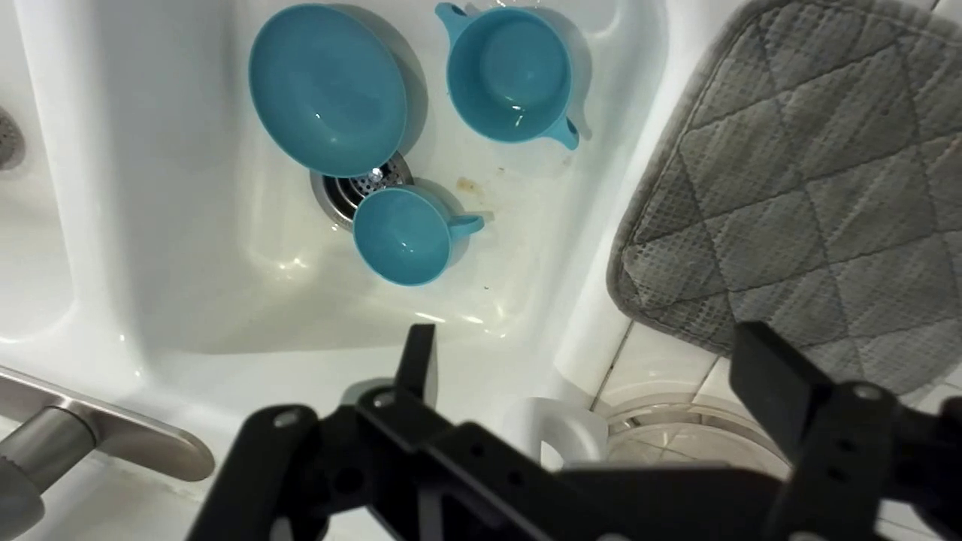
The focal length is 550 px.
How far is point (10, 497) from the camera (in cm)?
44.8
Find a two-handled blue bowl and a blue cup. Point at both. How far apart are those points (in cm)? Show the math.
Two-handled blue bowl: at (510, 74), depth ~ 45.3 cm
Blue cup: at (402, 237), depth ~ 55.0 cm
Gap in the image plane ~ 16.4 cm
Depth gap = 55.0 - 45.3 = 9.7 cm
Total distance = sqrt(gap in the image plane**2 + depth gap**2) = sqrt(16.4**2 + 9.7**2) = 19.1 cm
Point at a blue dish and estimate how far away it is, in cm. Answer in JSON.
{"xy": [328, 90], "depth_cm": 49.6}
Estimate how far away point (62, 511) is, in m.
0.528
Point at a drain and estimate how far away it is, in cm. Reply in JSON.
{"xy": [335, 202], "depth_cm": 56.5}
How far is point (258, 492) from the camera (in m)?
0.088
